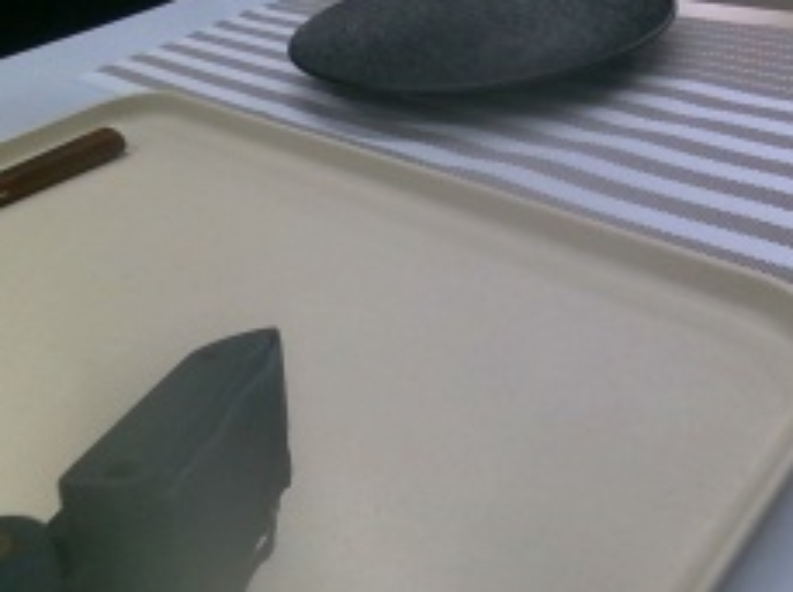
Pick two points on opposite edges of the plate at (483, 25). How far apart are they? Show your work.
True size ~ 20.2 cm
Opposite edges: (288, 45), (674, 13)
Size in pixels = sqrt((674 - 288)**2 + (45 - 13)**2) = 387 px
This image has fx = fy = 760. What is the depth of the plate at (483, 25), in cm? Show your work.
Depth = focal length * true size / size in pixels = 760 * 20.2 / 387 = 39.7 cm
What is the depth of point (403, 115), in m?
0.365
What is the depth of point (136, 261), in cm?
28.0
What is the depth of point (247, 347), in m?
0.091
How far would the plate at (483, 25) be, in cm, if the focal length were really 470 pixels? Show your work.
Depth = focal length * true size / size in pixels = 470 * 20.2 / 387 = 24.5 cm
